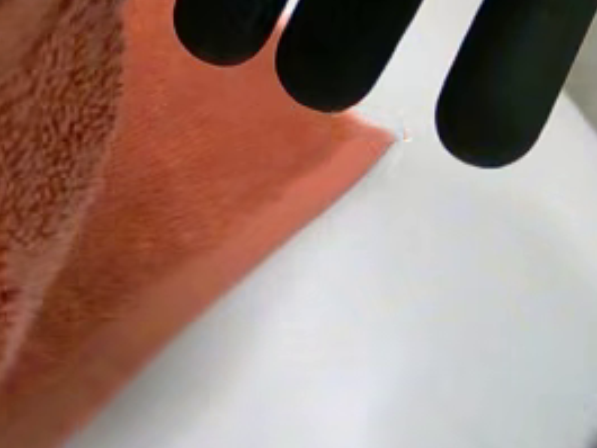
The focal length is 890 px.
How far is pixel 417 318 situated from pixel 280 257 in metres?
0.069

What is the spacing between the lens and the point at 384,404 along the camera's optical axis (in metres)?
0.308

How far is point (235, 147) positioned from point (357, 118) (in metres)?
0.091

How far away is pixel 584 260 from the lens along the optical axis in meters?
0.493

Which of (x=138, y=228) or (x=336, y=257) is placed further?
(x=336, y=257)

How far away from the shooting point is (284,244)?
0.314 meters

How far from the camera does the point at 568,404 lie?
0.392 meters

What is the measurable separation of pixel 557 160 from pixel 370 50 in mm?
443

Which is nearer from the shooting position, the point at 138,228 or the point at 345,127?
the point at 138,228

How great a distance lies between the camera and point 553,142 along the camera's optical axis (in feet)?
1.847

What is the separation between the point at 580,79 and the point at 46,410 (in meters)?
0.520

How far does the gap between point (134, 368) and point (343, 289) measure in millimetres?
104

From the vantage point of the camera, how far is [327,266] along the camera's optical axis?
325 millimetres

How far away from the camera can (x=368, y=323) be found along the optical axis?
32.5cm

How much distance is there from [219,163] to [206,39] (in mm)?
175

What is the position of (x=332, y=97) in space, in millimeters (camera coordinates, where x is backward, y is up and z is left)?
(-135, 19, -5)

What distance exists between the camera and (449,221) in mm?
408

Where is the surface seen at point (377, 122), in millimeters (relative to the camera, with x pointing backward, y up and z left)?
(-411, 47, -36)

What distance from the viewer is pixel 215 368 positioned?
0.263 m

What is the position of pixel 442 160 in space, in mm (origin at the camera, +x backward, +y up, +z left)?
(-437, 31, -69)
